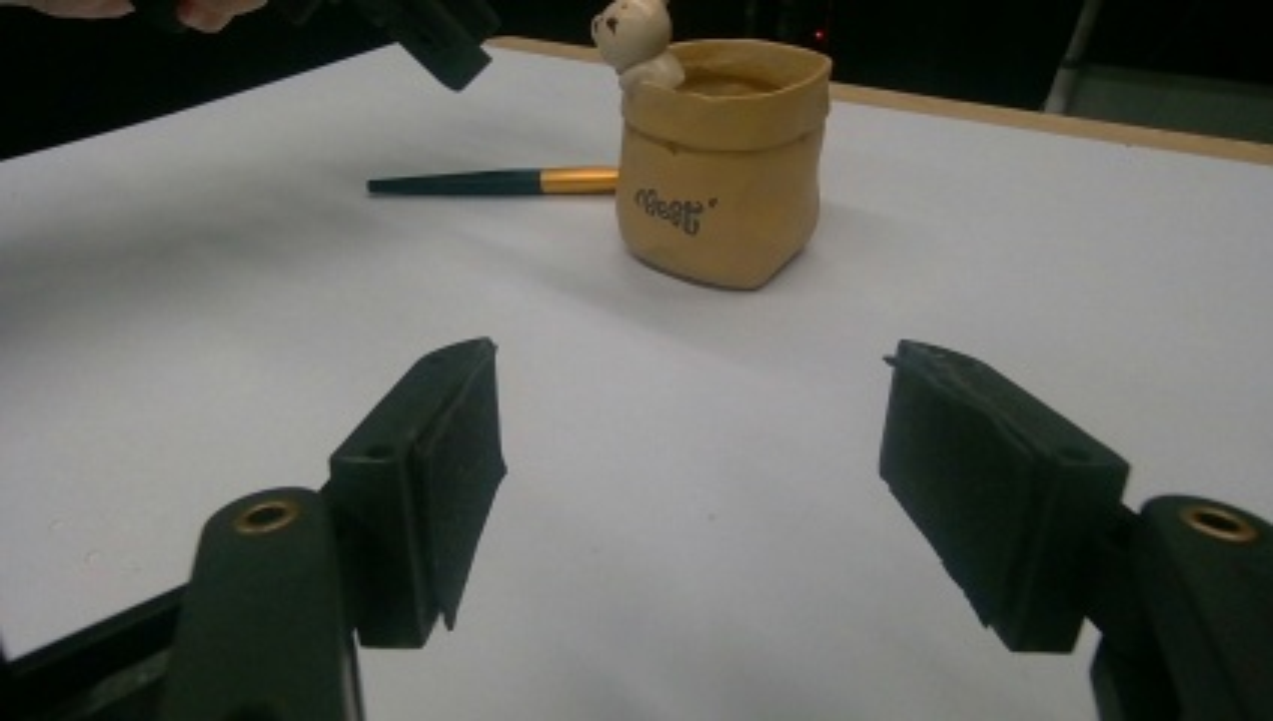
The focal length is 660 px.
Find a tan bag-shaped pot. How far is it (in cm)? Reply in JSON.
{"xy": [722, 136], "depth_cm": 22.2}
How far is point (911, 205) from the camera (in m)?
0.309
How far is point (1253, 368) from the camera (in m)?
0.208
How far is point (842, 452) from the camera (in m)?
0.193
